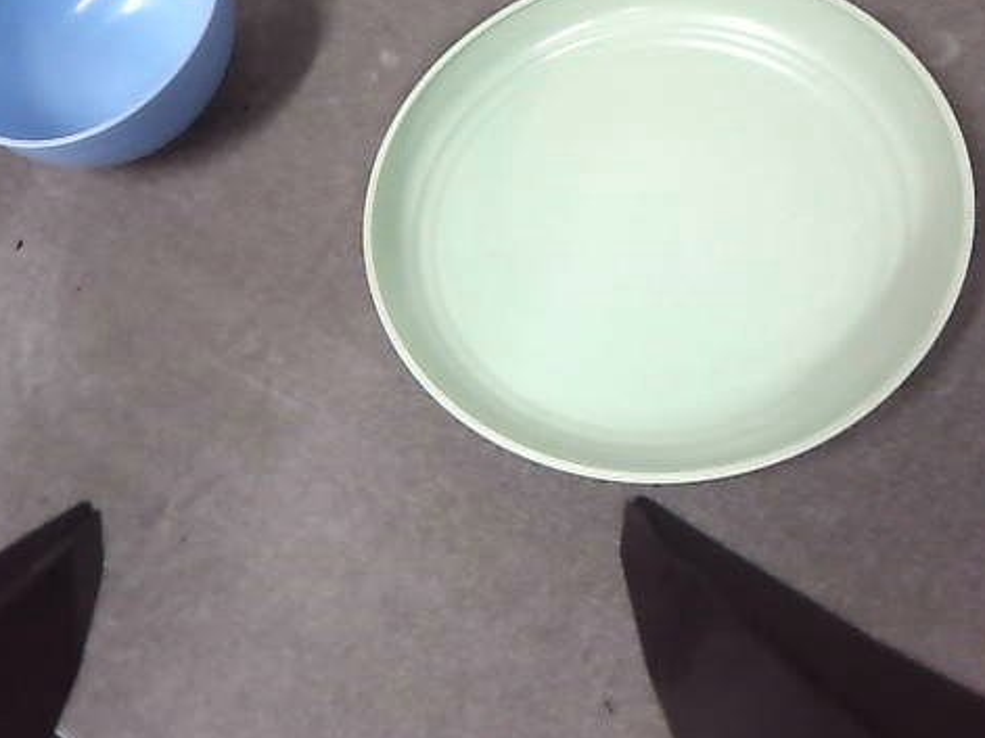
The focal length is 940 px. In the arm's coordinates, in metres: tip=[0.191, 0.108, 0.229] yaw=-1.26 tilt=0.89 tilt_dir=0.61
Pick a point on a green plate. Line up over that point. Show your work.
Green plate: at (668, 214)
Where the gripper would land: (582, 682)
Offset right in the image: about 0.048 m
Offset up in the image: about 0.158 m
Image right, in the arm's axes = (cos(yaw), sin(yaw)) = (cos(-1.26), sin(-1.26)) = (0.306, -0.952)
Image up, in the arm's axes = (-sin(yaw), cos(yaw)) = (0.952, 0.306)
Move = offset right * image right + offset up * image up = 0.048 * (0.306, -0.952) + 0.158 * (0.952, 0.306) = (0.165, 0.003) m
Goal = tip + move = (0.191, 0.108) + (0.165, 0.003) = (0.356, 0.111) m
Distance to move = sqrt(0.165^2 + 0.003^2) = 0.165 m
Lined up to begin with (within 0.02 m)? 0.165 >= 0.02, so no
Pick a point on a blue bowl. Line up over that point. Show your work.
Blue bowl: at (86, 44)
Where the gripper would land: (582, 682)
Offset right in the image: about -0.204 m
Offset up in the image: about 0.289 m
Image right, in the arm's axes = (cos(yaw), sin(yaw)) = (cos(-1.26), sin(-1.26)) = (0.306, -0.952)
Image up, in the arm's axes = (-sin(yaw), cos(yaw)) = (0.952, 0.306)
Move = offset right * image right + offset up * image up = -0.204 * (0.306, -0.952) + 0.289 * (0.952, 0.306) = (0.213, 0.283) m
Goal = tip + move = (0.191, 0.108) + (0.213, 0.283) = (0.404, 0.391) m
Distance to move = sqrt(0.213^2 + 0.283^2) = 0.354 m
Lined up to begin with (within 0.02 m)? 0.354 >= 0.02, so no
